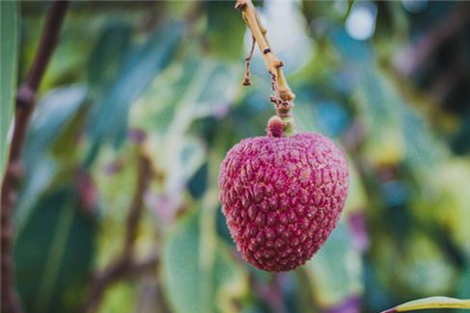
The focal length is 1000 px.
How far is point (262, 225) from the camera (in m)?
0.250
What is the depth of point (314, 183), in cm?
25.1
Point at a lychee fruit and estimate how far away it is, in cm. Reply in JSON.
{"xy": [283, 195], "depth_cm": 24.9}
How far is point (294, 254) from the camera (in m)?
0.248
